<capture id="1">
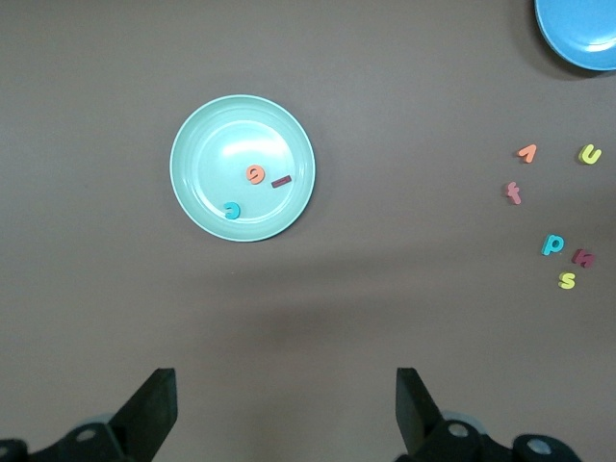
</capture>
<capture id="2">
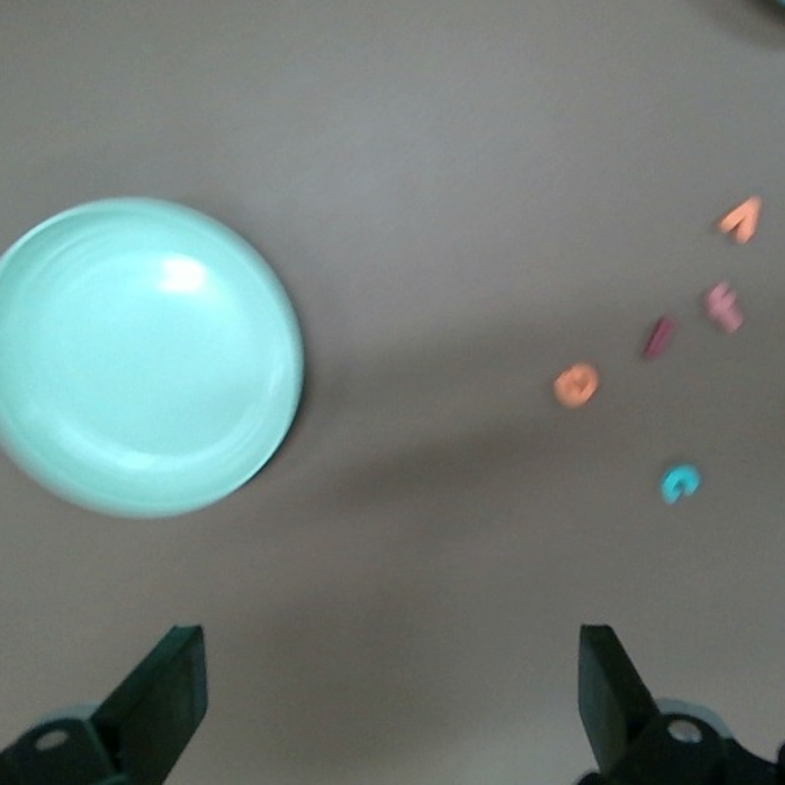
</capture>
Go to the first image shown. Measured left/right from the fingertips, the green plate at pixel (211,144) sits 5.1 inches to the left.
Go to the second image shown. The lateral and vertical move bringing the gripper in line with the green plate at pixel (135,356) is 7.3 inches to the left and 2.7 inches up.
